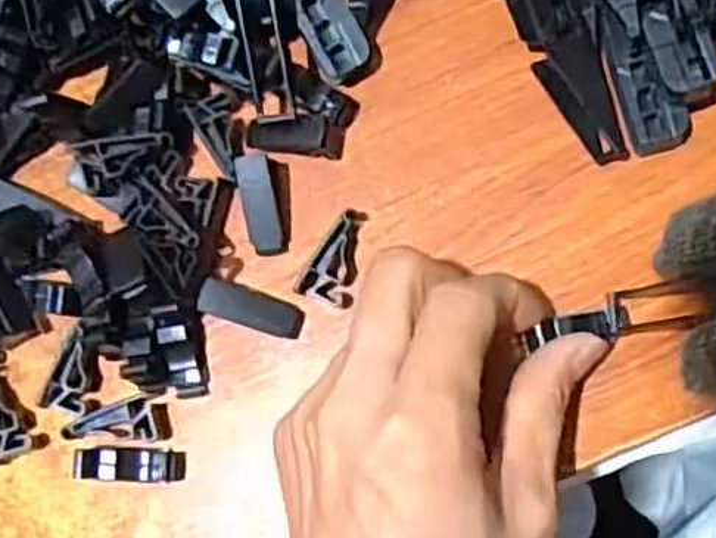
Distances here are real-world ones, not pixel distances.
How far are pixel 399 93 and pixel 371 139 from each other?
0.02 m

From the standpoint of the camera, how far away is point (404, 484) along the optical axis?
0.647 feet

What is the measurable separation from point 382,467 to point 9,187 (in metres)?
0.16

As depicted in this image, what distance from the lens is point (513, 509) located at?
21.2 cm

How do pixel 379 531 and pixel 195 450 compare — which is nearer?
pixel 379 531

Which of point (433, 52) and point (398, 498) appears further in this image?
point (433, 52)

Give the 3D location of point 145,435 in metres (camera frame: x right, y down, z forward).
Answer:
(-0.064, 0.050, 0.266)

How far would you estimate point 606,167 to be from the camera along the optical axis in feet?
0.88

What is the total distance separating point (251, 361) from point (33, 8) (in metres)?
0.13

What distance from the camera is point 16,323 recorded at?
11.07 inches

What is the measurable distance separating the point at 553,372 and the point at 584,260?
45mm

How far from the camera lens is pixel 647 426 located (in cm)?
25.3

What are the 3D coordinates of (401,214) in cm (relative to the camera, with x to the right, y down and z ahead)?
(1.4, -1.7, 27.6)

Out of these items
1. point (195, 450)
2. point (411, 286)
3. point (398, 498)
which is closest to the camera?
point (398, 498)

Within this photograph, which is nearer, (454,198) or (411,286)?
(411,286)

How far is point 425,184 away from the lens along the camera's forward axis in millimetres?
278

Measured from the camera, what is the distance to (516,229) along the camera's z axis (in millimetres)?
270

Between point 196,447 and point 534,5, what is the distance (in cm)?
16.7

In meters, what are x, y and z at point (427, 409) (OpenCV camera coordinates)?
(0.016, 0.032, 0.199)

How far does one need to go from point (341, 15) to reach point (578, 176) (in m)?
0.09

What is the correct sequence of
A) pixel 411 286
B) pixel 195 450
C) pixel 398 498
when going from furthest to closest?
pixel 195 450 → pixel 411 286 → pixel 398 498

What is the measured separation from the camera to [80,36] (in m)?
0.28

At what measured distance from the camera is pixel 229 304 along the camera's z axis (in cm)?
26.8
